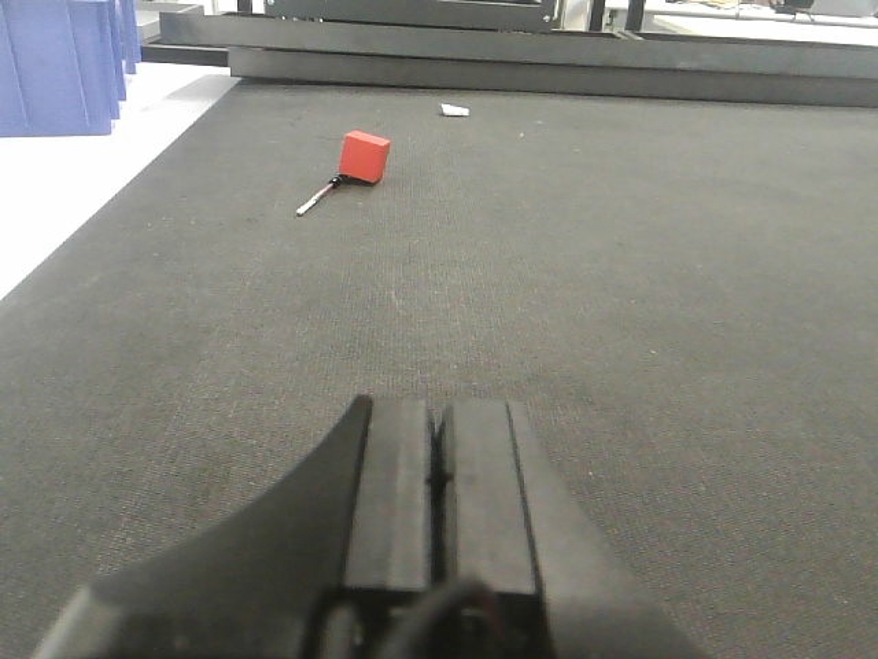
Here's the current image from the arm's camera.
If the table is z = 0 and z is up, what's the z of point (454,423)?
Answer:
13.8 cm
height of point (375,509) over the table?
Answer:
14.2 cm
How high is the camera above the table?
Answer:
20.4 cm
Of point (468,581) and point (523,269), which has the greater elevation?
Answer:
point (468,581)
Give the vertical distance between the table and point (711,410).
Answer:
0.0 cm
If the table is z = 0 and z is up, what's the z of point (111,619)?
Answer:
15.1 cm
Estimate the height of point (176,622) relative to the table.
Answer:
15.1 cm
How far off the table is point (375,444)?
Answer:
13.8 cm
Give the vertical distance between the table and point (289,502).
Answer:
14.1 cm
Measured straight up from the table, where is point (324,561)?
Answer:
14.5 cm
